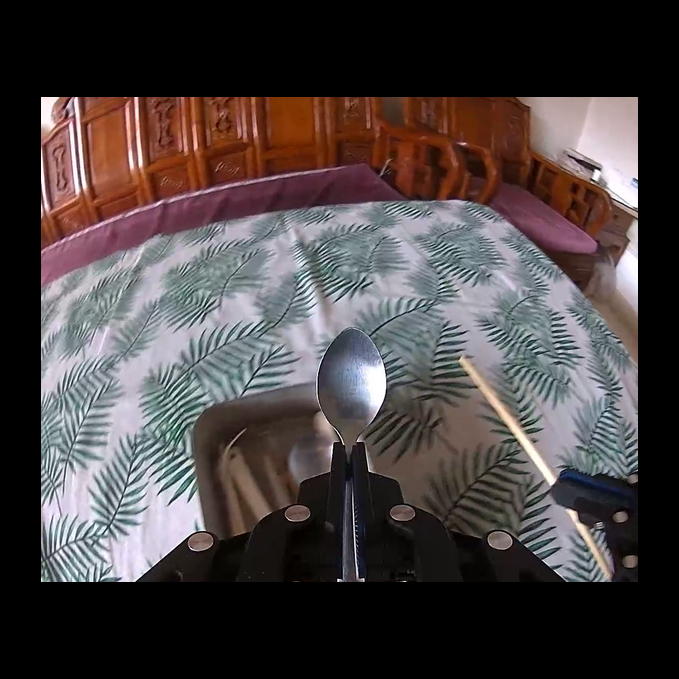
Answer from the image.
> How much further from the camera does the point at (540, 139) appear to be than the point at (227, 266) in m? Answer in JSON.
{"estimate_m": 0.745}
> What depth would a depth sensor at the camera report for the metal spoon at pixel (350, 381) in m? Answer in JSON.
{"estimate_m": 0.140}
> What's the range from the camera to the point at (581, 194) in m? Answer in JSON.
{"estimate_m": 0.932}
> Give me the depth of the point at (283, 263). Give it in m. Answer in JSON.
{"estimate_m": 0.444}
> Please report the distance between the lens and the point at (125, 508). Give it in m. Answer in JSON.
{"estimate_m": 0.206}
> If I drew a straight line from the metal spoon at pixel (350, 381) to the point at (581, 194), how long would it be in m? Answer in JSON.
{"estimate_m": 1.462}
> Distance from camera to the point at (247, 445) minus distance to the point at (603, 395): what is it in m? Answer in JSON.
{"estimate_m": -0.054}
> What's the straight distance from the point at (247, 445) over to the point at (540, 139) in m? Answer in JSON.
{"estimate_m": 1.941}
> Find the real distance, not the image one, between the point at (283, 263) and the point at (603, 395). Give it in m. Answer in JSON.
{"estimate_m": 0.495}
